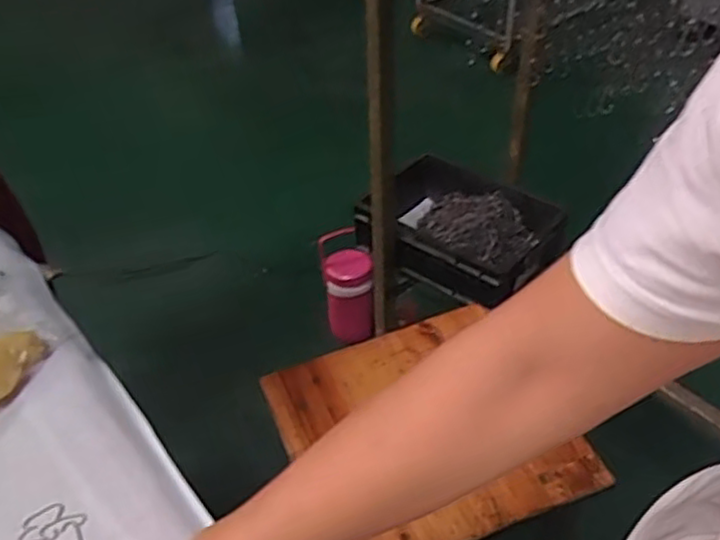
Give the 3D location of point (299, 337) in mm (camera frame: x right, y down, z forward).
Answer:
(-168, 193, 1949)

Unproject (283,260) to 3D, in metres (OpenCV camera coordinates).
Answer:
(-0.205, -0.020, 1.904)

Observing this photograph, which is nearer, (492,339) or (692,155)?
(692,155)

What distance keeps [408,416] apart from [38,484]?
1.152 feet

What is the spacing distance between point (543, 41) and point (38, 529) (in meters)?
0.834

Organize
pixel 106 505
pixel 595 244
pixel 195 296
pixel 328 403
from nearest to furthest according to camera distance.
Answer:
pixel 595 244
pixel 106 505
pixel 328 403
pixel 195 296

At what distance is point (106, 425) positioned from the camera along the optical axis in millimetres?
584

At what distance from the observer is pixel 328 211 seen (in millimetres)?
1889

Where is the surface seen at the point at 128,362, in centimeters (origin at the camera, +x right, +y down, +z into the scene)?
(-61.5, 25.0, 185.8)

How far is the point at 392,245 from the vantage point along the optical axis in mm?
1286

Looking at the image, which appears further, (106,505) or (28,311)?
(28,311)

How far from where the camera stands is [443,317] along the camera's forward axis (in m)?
0.888

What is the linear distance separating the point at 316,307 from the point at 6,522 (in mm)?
1422

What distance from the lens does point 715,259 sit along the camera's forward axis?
9.71 inches

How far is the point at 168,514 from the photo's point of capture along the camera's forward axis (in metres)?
0.516

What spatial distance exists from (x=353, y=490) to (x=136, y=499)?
25.4cm

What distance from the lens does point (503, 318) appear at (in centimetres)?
35.0

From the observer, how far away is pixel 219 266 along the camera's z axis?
1900 millimetres

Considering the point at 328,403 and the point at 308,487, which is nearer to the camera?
the point at 308,487

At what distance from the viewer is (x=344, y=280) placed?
61.69 inches

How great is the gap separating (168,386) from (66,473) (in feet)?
4.567

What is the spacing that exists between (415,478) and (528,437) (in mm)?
61

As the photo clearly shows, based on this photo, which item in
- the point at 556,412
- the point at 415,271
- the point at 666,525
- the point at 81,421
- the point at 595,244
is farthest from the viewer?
the point at 415,271
